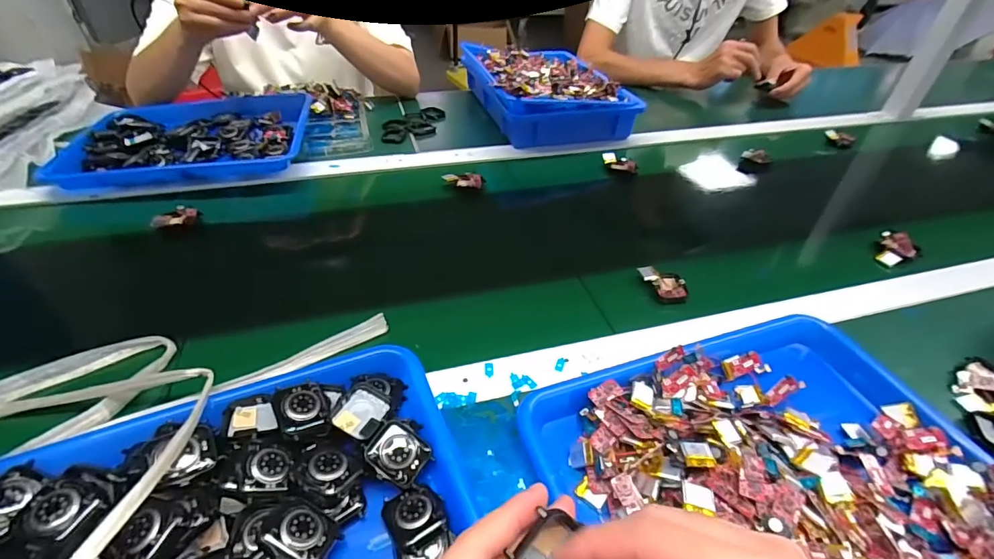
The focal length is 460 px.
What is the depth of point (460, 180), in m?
0.677
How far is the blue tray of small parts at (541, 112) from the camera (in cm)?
87.1
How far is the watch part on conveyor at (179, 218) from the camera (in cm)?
58.0
